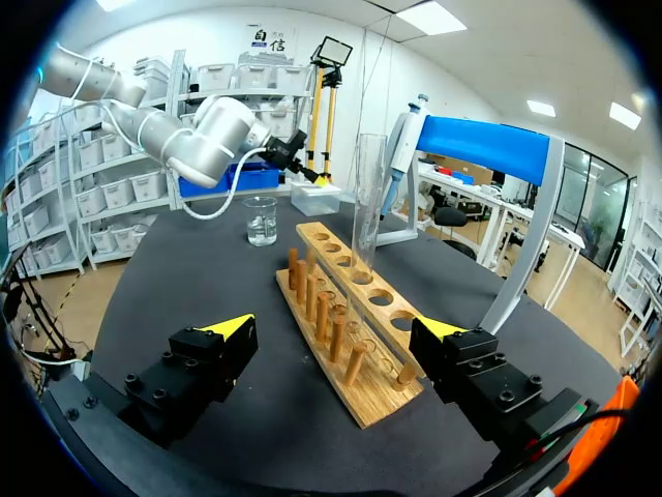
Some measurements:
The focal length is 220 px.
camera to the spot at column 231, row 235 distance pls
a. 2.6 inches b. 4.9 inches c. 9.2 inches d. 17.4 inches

d

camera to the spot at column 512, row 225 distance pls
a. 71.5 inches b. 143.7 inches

a

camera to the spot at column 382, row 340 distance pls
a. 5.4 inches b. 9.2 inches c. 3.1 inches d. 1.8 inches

b

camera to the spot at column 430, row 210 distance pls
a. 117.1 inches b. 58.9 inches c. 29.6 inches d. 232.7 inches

a

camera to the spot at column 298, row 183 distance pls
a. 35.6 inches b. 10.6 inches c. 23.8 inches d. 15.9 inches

c

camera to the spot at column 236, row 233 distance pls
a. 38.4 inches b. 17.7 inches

b

